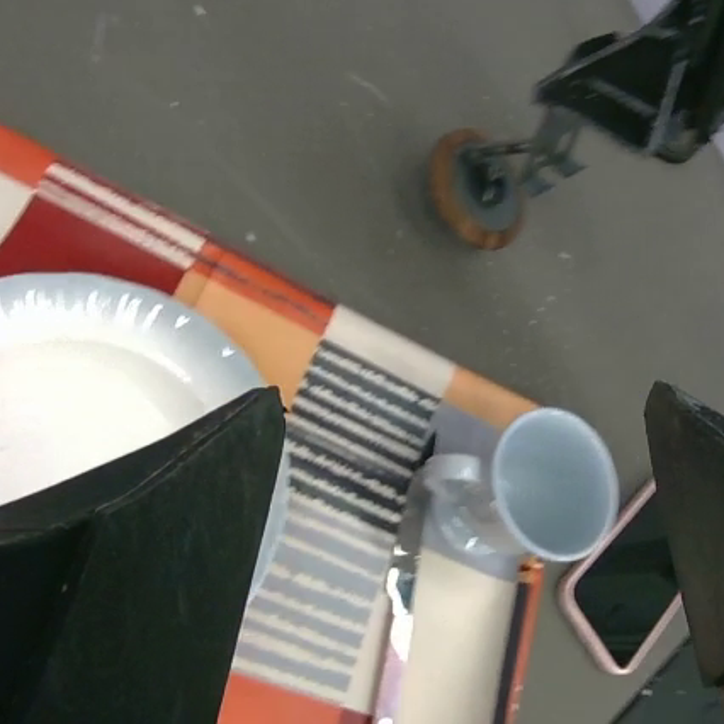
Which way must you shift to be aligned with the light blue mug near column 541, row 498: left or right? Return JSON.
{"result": "right"}
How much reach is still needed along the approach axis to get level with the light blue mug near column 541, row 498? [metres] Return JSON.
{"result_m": 0.103}
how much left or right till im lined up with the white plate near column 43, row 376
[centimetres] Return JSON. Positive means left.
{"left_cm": 21.2}
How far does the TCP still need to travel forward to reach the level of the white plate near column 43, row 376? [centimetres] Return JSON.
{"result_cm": 10.8}
